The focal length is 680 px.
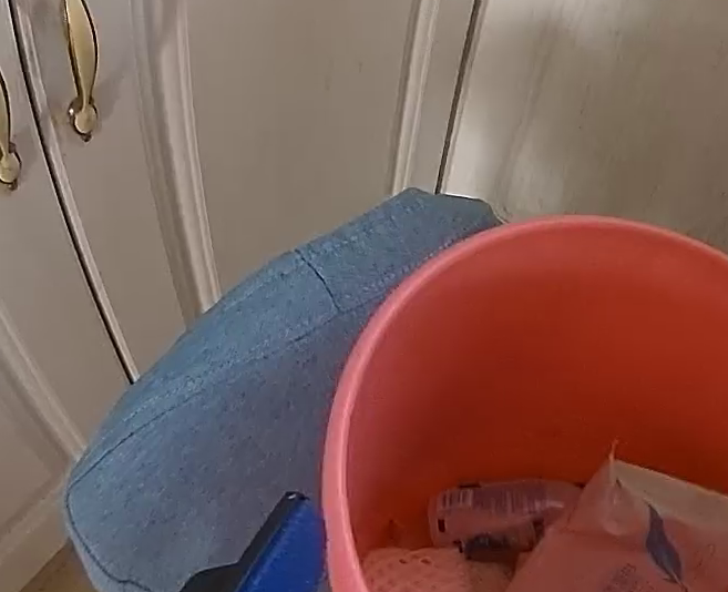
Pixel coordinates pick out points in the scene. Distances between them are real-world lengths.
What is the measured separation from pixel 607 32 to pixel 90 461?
0.495m

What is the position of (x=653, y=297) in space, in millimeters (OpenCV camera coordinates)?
(119, 0, 263)

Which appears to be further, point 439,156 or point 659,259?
point 439,156

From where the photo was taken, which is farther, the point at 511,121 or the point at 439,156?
the point at 439,156

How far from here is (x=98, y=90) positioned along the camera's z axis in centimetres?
35.0

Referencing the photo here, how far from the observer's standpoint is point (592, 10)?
1.675ft

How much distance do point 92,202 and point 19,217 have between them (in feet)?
0.175

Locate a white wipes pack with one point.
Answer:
(631, 580)

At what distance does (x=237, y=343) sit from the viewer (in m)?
0.250

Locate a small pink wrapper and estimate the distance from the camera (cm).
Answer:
(498,511), 37.7 cm

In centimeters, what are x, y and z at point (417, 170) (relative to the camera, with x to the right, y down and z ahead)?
(5.3, -13.2, 71.1)

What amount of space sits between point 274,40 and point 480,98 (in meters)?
0.282

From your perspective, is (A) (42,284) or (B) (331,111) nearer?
(A) (42,284)

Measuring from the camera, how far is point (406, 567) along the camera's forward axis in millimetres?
354

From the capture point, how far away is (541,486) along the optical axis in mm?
375

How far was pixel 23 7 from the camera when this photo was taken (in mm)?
280

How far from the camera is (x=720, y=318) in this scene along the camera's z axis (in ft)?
0.828

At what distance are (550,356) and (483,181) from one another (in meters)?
0.450

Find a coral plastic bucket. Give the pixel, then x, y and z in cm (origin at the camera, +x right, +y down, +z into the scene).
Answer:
[619, 369], at (11.6, 3.4, 29.3)

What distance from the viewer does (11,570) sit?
0.501 metres

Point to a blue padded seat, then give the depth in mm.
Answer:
(232, 414), 249 mm
